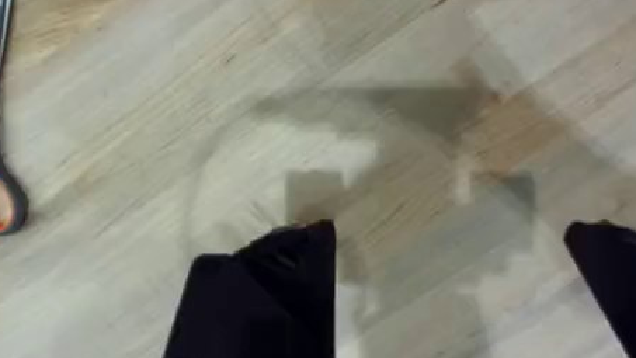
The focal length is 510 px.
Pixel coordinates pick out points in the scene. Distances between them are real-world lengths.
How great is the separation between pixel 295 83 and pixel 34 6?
21.2 centimetres

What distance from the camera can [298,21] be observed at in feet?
1.310

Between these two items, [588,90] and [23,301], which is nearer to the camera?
[588,90]

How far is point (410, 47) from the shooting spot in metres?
0.395

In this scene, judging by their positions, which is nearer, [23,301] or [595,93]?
[595,93]

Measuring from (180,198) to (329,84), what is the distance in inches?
5.80

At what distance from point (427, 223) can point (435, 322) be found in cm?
7.9

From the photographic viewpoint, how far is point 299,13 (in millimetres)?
399

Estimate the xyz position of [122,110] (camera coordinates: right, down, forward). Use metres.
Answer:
(-0.153, -0.054, 0.409)

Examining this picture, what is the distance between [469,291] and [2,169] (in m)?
0.379

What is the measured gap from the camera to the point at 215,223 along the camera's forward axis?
0.407 m

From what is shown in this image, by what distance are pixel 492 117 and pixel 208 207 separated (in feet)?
0.763

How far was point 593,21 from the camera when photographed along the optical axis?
38.7cm

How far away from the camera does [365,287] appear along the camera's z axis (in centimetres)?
40.1

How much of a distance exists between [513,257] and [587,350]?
95mm

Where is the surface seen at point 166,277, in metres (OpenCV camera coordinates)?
(-0.121, 0.079, 0.410)

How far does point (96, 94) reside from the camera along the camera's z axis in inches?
16.13

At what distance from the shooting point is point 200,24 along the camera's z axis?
1.324 feet

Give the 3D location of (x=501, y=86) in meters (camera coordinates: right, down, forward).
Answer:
(0.142, -0.071, 0.392)

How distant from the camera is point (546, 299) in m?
0.394
